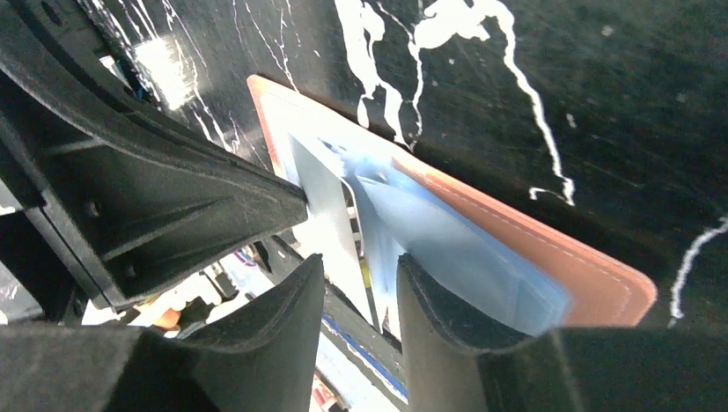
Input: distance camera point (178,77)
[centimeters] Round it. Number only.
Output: 26
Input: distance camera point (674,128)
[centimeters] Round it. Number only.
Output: 6
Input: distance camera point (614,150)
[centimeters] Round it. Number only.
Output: 7
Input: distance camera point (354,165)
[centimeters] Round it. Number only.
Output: 13
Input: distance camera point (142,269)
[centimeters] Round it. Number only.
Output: 15
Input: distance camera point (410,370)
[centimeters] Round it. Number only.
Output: 11
